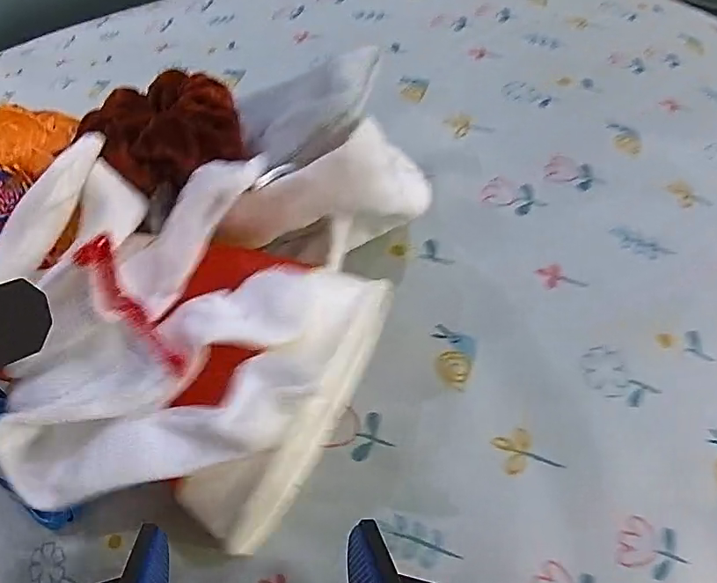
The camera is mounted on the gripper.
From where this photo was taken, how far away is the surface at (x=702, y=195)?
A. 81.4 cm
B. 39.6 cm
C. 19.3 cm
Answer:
C
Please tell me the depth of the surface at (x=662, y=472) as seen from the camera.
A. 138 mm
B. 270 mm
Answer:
A
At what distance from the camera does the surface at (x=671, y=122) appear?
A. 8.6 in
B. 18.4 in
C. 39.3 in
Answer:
A
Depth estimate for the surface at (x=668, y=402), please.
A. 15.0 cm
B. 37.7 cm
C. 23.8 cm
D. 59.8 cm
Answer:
A
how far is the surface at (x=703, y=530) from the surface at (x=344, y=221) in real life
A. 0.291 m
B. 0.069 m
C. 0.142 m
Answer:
C
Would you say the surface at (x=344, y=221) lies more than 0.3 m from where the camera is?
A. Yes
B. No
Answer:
B
